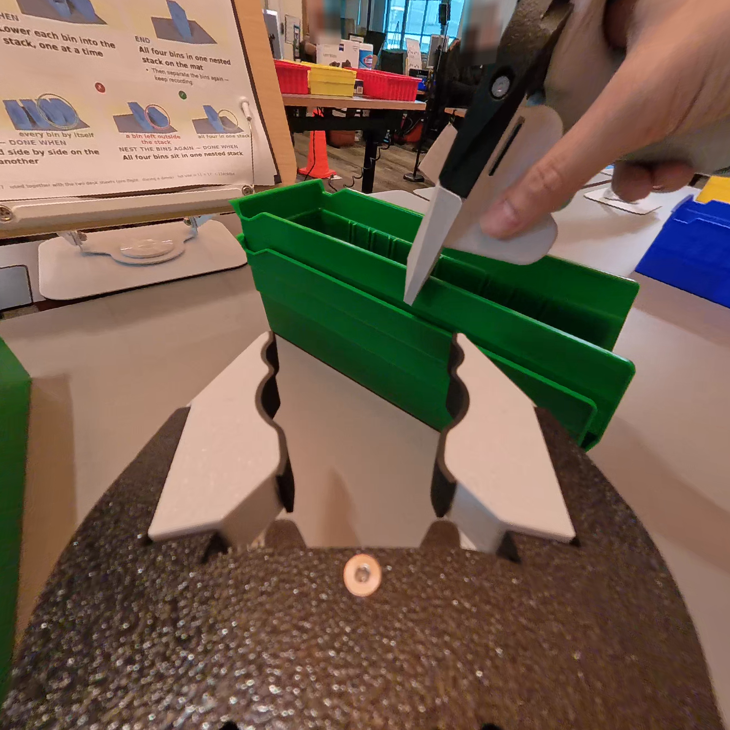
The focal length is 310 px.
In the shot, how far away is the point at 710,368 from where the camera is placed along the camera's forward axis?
1.191ft

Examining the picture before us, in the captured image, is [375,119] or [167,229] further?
[375,119]

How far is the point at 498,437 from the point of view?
80mm

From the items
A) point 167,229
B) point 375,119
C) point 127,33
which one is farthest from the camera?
point 375,119

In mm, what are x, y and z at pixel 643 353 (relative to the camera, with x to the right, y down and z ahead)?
(337, -14, 370)

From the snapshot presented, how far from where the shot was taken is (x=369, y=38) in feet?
12.168

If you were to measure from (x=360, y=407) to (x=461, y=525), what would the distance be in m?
0.201

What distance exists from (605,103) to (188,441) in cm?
17.3

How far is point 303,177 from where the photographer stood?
3083 mm

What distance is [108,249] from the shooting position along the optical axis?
0.395 m

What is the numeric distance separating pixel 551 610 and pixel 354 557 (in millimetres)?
31

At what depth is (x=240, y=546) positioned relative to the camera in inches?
2.56

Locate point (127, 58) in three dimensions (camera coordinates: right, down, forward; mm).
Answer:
(-205, -265, 265)

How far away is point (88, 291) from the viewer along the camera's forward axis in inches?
13.35

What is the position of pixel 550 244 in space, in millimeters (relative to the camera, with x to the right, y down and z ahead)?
(87, -57, 144)

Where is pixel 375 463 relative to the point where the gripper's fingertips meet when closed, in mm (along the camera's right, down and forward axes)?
(8, 90, 82)

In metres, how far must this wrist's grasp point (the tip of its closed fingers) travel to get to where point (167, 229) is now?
0.462

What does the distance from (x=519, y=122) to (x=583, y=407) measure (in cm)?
13.6

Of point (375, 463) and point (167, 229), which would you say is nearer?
point (375, 463)

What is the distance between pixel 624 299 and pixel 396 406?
0.589 ft

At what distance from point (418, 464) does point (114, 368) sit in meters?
0.277

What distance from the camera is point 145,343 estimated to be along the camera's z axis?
0.978 ft

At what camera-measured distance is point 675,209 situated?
0.500m

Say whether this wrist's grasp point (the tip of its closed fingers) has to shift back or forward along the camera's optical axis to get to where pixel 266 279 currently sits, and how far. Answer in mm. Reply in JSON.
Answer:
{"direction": "forward", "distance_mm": 118}

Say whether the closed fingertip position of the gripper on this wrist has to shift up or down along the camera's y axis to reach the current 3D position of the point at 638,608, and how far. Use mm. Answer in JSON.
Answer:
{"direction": "down", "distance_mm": 54}

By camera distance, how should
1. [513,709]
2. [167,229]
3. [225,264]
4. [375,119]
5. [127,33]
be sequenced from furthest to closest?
[375,119], [167,229], [225,264], [127,33], [513,709]

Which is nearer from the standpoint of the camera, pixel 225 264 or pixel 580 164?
pixel 580 164
